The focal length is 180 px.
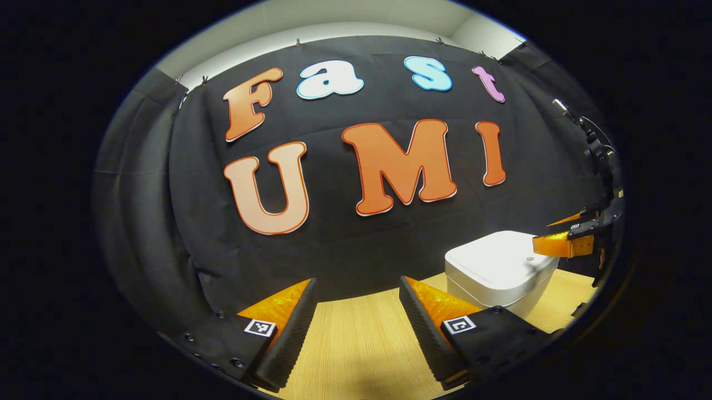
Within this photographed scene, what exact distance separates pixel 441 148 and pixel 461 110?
237 mm

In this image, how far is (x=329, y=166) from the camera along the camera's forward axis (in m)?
0.52

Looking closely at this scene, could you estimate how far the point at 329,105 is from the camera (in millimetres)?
504

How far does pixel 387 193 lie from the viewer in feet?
1.76

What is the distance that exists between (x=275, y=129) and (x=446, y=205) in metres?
0.65

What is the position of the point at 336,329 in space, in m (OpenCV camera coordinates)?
(-0.062, 0.456, 0.435)

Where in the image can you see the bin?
(495,266)

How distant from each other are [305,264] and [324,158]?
39.8 centimetres

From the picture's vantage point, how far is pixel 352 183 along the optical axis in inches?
20.90

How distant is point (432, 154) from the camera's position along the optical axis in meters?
0.53

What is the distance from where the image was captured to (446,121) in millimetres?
521

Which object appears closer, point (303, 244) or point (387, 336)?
point (387, 336)

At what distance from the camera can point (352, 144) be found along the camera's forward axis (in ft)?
1.68

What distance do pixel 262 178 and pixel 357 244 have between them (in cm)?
39.3

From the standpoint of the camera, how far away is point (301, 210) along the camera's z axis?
530 millimetres

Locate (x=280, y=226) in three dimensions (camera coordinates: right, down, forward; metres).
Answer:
(-0.243, 0.084, 0.532)

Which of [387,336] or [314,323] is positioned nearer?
[387,336]
